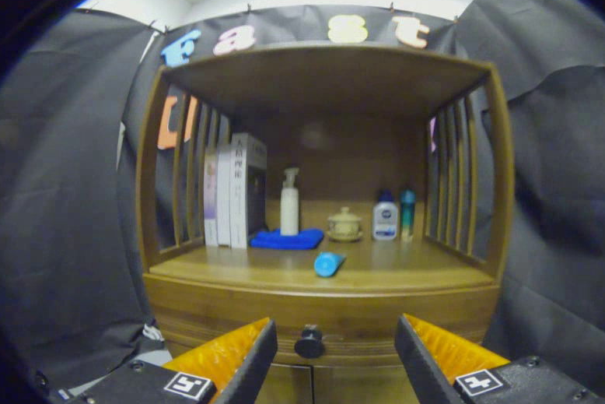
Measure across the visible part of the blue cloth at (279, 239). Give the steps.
Real size: about 13.3 cm
Edge pixels: (252, 239), (321, 239)
Size in pixels = 321 - 252 = 69 px
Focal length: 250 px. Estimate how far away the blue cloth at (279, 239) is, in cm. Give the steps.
Distance = focal length * real size / size in pixels = 250 * 13.3 / 69 = 48.2 cm
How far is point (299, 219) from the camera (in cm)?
59.1
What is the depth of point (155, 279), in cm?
25.2
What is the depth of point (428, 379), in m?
0.079
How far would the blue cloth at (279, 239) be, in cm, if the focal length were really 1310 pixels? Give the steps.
Distance = focal length * real size / size in pixels = 1310 * 13.3 / 69 = 252.5 cm
